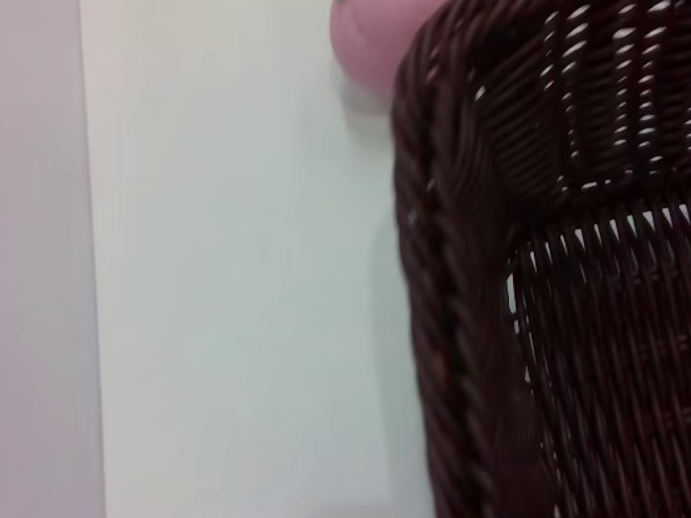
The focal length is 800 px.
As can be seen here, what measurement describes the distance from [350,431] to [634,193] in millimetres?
160

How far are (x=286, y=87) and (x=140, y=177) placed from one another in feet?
0.296

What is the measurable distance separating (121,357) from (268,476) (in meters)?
0.096

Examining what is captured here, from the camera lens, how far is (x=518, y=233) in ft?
1.161

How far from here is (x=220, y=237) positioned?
0.400 metres

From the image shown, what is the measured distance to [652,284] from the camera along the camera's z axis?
0.339m

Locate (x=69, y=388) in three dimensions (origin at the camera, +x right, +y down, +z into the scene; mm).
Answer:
(-124, 58, 357)

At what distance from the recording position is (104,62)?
0.453 meters

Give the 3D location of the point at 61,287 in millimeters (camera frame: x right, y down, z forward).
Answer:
(-134, 14, 374)

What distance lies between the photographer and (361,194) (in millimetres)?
394

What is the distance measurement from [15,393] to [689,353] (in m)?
0.273

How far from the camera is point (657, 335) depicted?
33.4cm

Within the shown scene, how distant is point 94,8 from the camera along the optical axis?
46.4 cm

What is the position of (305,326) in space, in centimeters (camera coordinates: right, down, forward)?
(-1.9, 3.2, 37.8)

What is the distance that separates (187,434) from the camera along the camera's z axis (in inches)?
14.53

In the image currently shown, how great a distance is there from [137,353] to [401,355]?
12.9 cm

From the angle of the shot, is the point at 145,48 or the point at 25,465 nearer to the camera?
the point at 25,465

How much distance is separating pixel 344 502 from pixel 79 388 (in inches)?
5.18

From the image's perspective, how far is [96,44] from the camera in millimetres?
457
